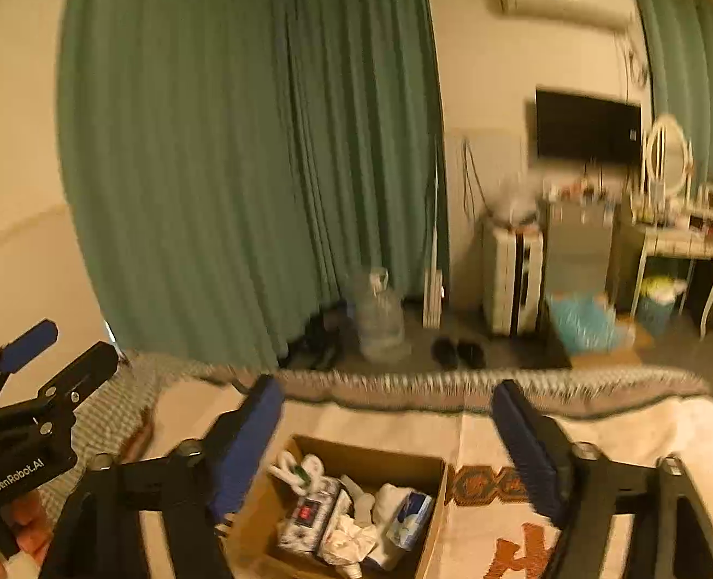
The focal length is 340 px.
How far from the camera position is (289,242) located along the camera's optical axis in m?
2.00

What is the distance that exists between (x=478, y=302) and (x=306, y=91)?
1.80 m

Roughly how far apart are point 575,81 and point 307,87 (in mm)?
1684

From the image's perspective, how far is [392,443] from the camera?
51.8 centimetres

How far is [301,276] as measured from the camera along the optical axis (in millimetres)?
2147

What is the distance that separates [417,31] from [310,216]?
1414mm

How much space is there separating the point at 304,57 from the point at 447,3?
0.98 m

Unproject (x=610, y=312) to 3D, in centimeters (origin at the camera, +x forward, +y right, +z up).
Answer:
(127.7, 120.4, -11.2)

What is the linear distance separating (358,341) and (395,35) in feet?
6.30

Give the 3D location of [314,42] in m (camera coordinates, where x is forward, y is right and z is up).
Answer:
(1.757, -0.314, 1.600)

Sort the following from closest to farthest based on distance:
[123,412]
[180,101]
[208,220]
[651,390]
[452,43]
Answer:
[651,390], [123,412], [180,101], [208,220], [452,43]

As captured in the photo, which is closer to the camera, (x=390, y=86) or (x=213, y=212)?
(x=213, y=212)

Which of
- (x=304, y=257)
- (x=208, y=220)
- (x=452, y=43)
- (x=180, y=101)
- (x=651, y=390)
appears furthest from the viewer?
(x=304, y=257)

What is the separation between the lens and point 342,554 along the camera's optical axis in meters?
0.30

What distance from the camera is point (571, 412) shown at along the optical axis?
1.608 feet

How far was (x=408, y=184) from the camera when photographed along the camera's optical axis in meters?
2.05

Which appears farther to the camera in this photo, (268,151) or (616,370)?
(268,151)

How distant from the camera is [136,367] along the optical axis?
2.581 ft

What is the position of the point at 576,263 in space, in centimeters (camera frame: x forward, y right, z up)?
(150.8, 115.9, 14.0)

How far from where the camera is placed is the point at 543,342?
5.352 ft

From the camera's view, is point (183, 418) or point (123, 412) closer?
point (183, 418)

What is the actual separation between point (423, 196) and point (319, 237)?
0.73 meters

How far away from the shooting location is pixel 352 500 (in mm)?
402
